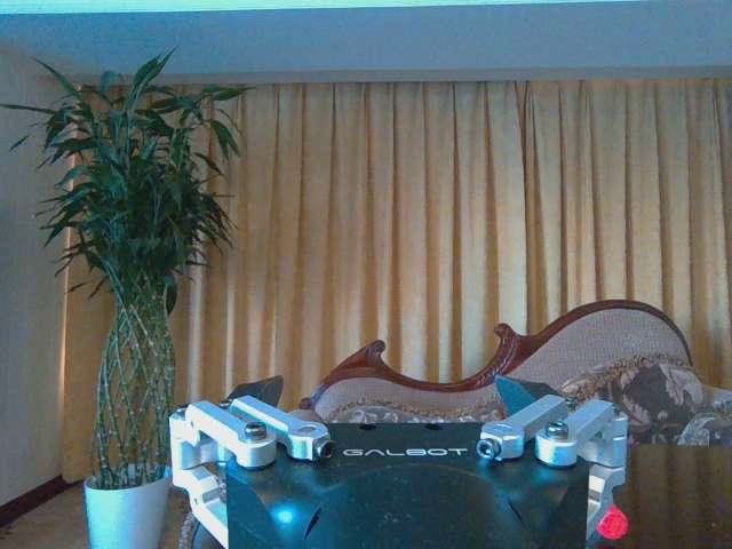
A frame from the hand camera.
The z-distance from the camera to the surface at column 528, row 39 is 2.054m.
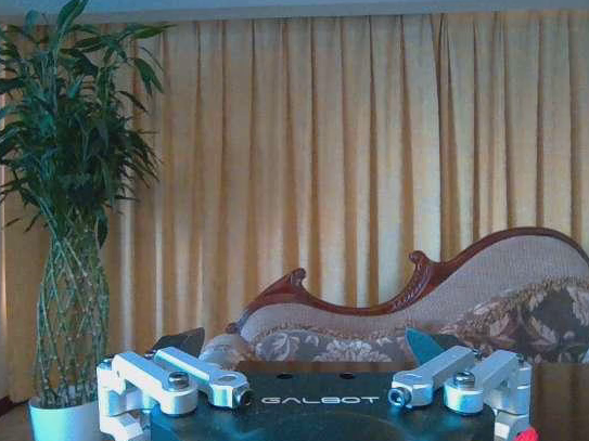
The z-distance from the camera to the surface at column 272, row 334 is 1.737m.
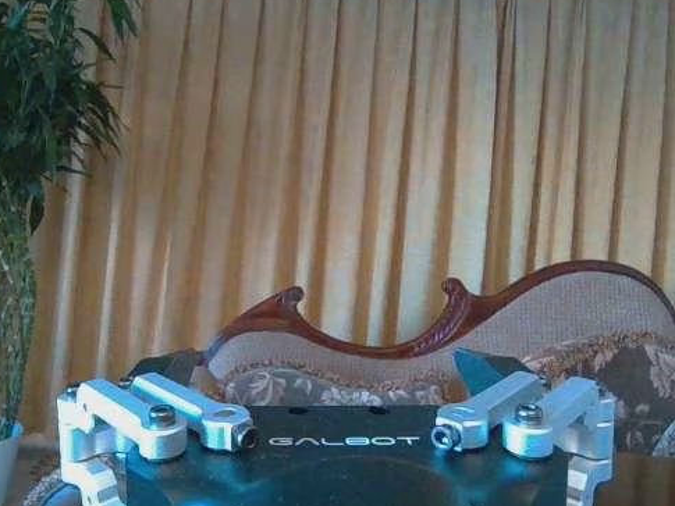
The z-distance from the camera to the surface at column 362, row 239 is 2.469m.
